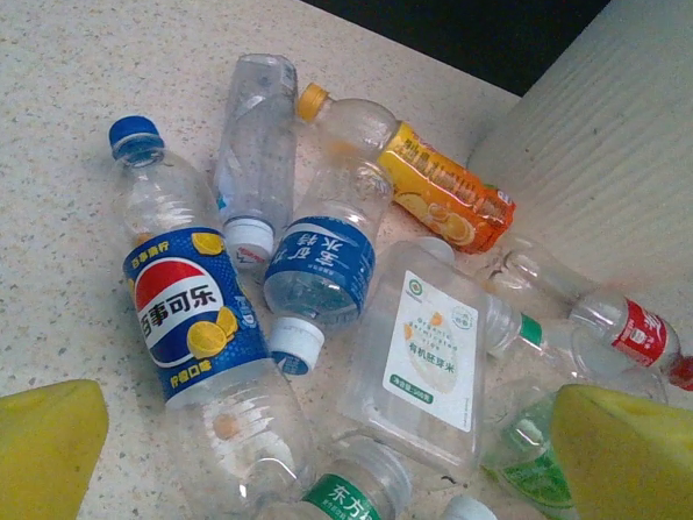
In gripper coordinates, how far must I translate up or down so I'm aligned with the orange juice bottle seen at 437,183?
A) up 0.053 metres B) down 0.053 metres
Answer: B
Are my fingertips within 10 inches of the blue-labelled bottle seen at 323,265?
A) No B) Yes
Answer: B
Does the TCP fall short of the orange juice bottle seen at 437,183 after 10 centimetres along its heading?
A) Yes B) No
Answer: A
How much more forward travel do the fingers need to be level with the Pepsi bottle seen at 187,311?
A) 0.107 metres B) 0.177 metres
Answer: A
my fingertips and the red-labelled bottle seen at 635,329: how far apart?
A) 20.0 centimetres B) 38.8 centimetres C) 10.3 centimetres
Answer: B
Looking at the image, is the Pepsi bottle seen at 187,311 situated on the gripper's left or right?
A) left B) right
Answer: A
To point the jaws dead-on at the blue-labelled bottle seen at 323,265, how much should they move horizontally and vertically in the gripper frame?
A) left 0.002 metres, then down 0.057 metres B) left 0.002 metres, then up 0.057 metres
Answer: A
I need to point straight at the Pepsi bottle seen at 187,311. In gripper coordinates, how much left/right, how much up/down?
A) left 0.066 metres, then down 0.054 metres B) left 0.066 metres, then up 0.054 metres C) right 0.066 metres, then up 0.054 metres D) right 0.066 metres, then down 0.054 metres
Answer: A
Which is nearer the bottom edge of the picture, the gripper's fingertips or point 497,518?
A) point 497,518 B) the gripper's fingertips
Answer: A
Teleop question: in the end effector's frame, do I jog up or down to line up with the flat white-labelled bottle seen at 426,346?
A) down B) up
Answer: A
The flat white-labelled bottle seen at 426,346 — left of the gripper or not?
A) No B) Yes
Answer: A
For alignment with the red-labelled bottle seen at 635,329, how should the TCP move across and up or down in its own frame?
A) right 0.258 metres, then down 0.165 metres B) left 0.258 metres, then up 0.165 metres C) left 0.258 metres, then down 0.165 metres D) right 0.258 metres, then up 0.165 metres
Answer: A
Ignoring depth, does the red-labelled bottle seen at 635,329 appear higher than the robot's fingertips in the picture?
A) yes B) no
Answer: A
